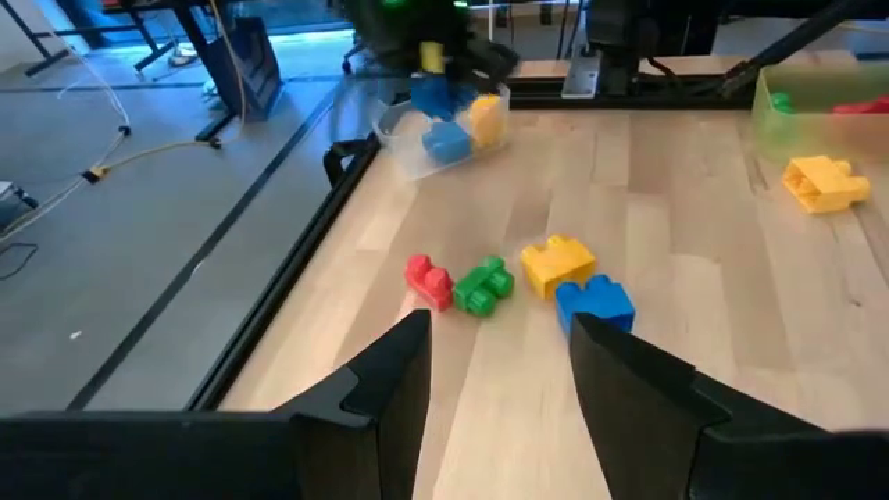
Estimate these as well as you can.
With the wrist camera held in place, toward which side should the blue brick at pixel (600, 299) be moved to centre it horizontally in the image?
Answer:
Left.
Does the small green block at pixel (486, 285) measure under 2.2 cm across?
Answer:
No.
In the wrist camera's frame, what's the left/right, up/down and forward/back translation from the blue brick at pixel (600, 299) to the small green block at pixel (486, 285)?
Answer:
10.6 cm left, 1.0 cm up, 5.0 cm forward.
